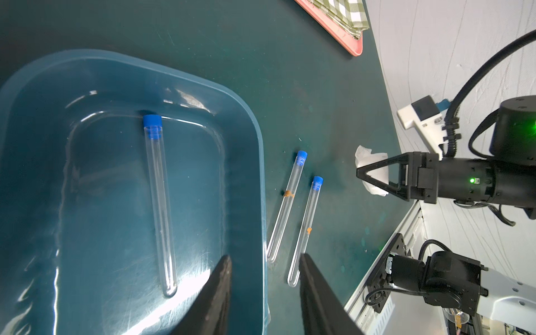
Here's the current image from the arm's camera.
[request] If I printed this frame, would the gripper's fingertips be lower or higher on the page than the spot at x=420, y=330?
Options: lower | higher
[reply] higher
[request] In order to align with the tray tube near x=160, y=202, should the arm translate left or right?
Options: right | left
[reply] left
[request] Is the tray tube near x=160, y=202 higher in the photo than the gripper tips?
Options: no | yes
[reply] yes
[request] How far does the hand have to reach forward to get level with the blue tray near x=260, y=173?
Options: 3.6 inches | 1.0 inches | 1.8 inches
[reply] 3.6 inches
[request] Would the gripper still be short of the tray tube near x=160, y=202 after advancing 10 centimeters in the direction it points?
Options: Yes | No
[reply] No
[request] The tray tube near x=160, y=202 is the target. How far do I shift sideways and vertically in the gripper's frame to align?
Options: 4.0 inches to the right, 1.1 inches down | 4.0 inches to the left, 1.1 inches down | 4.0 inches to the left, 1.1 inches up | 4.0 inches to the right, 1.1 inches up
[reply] 4.0 inches to the left, 1.1 inches down
